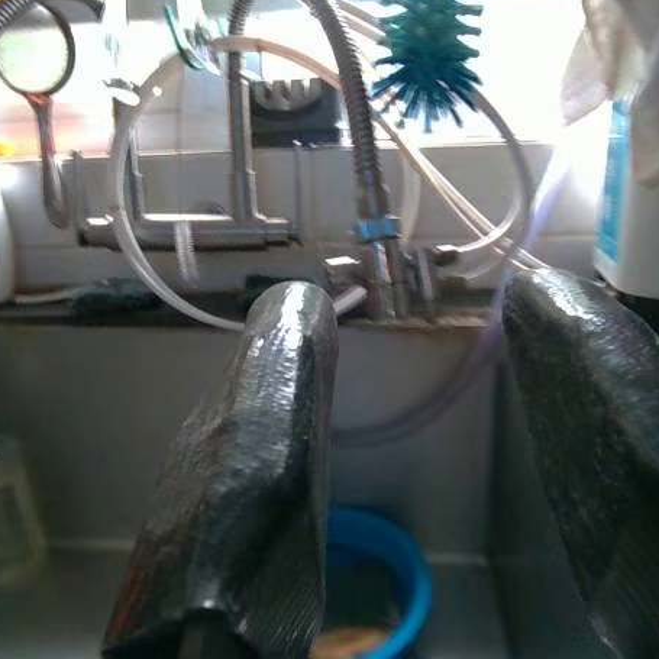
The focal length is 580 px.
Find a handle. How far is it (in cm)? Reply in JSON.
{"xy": [54, 196], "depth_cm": 53.1}
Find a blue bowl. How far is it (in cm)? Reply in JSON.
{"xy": [359, 535], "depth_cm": 47.4}
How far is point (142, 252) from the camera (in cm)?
46.6
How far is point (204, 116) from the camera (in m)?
0.503
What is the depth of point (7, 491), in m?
0.489
